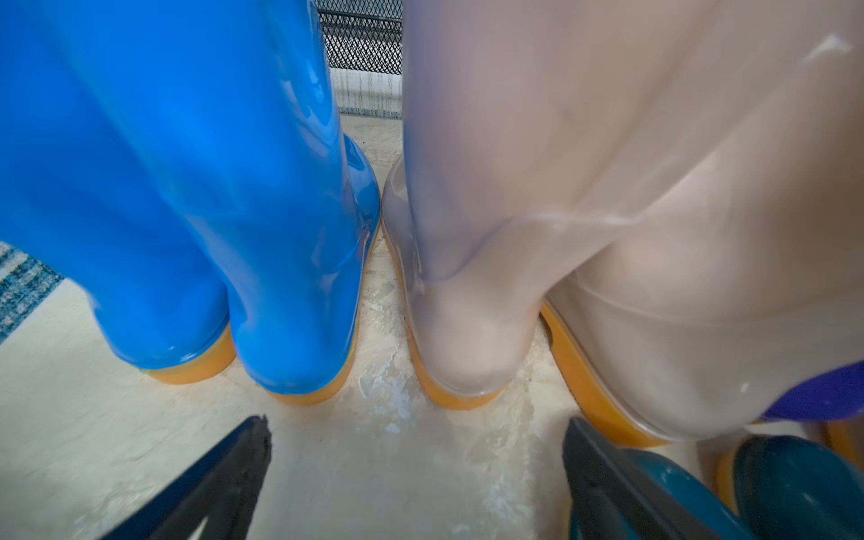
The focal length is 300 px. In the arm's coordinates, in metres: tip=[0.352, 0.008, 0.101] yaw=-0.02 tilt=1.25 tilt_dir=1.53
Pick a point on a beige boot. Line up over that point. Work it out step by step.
Beige boot: pixel (467, 281)
Spot straight below the gripper: (407, 490)
Error right in the picture ≈ 0.018 m
Error up in the picture ≈ 0.045 m
Picture right, in the arm's axes = (cos(yaw), sin(yaw)) = (cos(-0.02), sin(-0.02)) = (1.000, -0.020)
Picture up, in the arm's axes = (-sin(yaw), cos(yaw)) = (0.020, 1.000)
Move = error right × picture right + error up × picture up = 0.018 × (1.000, -0.020) + 0.045 × (0.020, 1.000) = (0.019, 0.045) m
Goal = tip + move = (0.352, 0.008) + (0.019, 0.045) = (0.371, 0.053) m
Length of the move = √(0.019² + 0.045²) = 0.049 m
Lined up already (within 0.02 m)? 0.049 ≥ 0.02, so no
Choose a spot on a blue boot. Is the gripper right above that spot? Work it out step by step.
Blue boot: pixel (290, 261)
Spot straight below the gripper: (407, 490)
Error right in the picture ≈ -0.048 m
Error up in the picture ≈ 0.048 m
Picture right, in the arm's axes = (cos(yaw), sin(yaw)) = (cos(-0.02), sin(-0.02)) = (1.000, -0.020)
Picture up, in the arm's axes = (-sin(yaw), cos(yaw)) = (0.020, 1.000)
Move = error right × picture right + error up × picture up = -0.048 × (1.000, -0.020) + 0.048 × (0.020, 1.000) = (-0.047, 0.049) m
Goal = tip + move = (0.352, 0.008) + (-0.047, 0.049) = (0.305, 0.057) m
Length of the move = √((-0.047)² + 0.049²) = 0.068 m
Lined up (within 0.02 m)? 0.068 ≥ 0.02, so no
